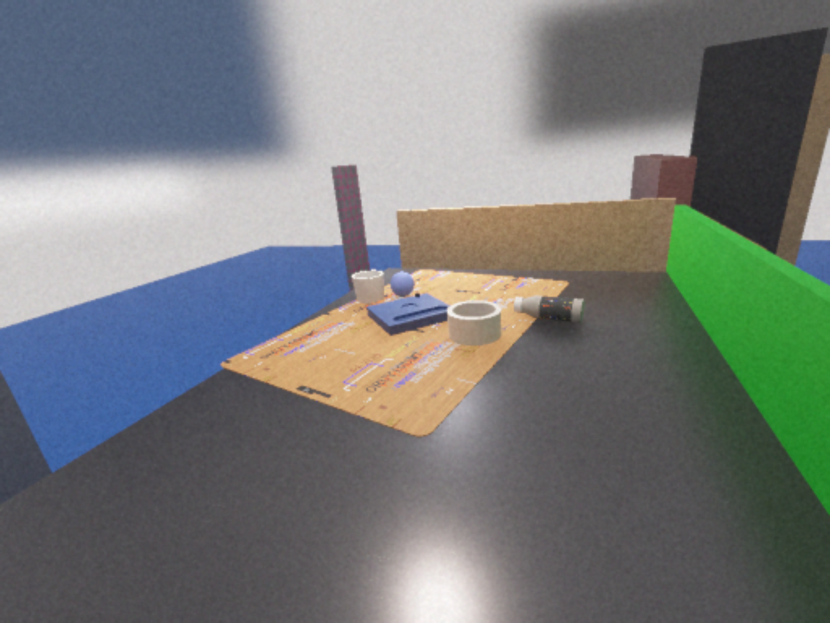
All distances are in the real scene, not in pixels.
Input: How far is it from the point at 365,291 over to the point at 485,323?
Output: 35 centimetres
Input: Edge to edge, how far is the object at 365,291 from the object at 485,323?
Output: 25 centimetres
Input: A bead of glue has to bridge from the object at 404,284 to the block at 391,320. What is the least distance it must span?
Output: 4 centimetres
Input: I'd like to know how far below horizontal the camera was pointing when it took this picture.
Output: 20°
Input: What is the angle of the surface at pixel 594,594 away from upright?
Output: 90°
